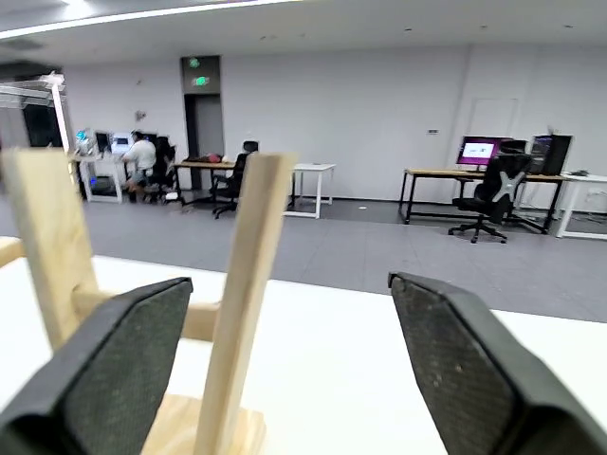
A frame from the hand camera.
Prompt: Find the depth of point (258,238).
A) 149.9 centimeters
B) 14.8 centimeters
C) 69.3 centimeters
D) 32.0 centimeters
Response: B

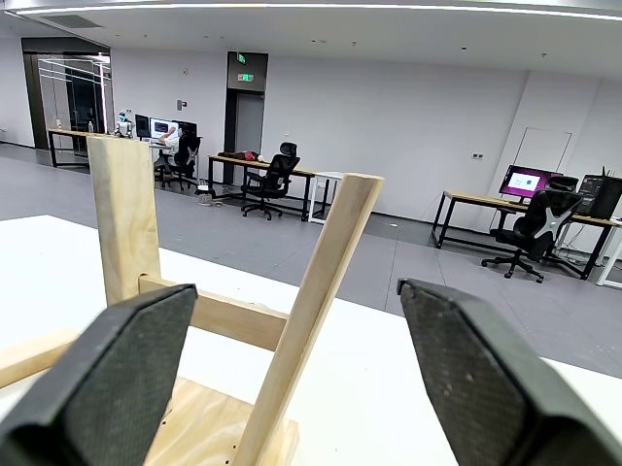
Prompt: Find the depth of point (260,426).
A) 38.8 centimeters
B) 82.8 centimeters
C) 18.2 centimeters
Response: C

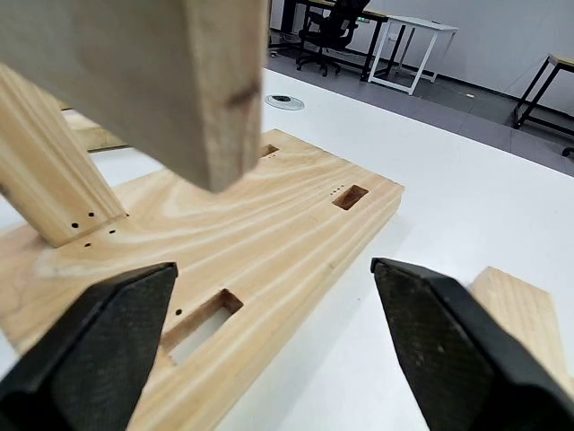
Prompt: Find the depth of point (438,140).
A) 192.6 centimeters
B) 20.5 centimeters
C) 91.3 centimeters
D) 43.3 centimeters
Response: D

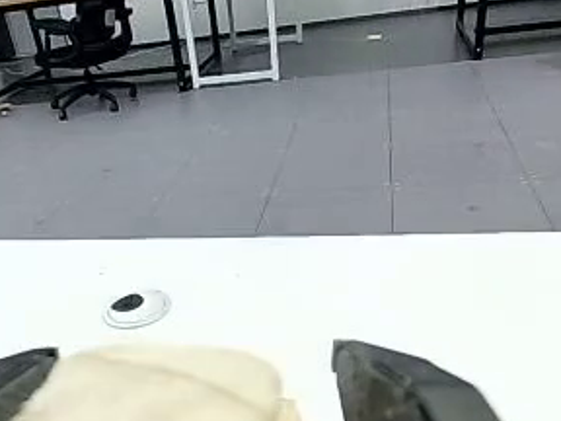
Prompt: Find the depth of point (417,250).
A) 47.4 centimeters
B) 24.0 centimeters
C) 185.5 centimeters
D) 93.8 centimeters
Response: A

